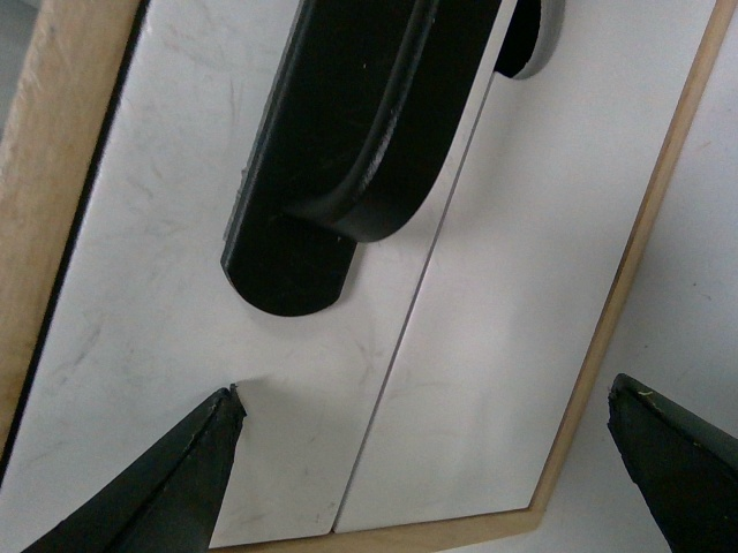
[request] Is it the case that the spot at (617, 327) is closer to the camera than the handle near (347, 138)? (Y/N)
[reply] N
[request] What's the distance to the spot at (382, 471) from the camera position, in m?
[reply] 0.134
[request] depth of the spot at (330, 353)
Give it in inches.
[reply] 4.4
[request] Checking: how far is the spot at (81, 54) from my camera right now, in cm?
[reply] 7.2
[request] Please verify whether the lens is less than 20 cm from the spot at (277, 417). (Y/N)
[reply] Y
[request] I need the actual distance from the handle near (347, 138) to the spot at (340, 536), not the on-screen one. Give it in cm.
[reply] 10.9
